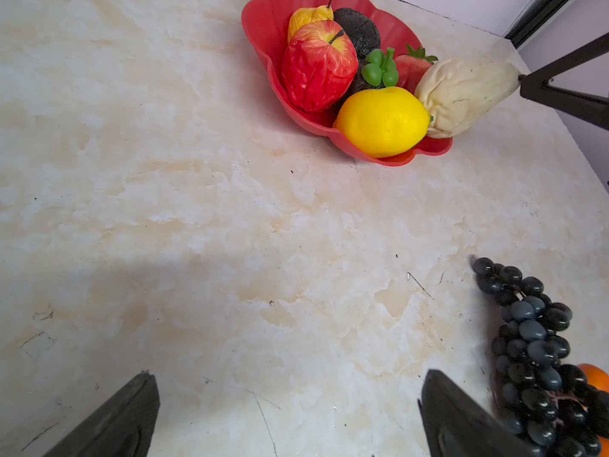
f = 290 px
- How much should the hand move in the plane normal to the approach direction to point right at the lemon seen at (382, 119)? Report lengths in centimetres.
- 8 cm right; 6 cm up
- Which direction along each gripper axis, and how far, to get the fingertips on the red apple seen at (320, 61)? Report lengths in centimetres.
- 3 cm right; 10 cm up; 23 cm forward
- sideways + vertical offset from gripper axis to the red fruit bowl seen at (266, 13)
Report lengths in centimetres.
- 2 cm left; 14 cm up
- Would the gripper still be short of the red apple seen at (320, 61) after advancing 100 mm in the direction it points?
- Yes
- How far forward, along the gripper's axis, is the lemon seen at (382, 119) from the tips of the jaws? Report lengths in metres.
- 0.20 m
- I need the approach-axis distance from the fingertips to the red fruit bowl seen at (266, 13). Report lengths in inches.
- 11 in
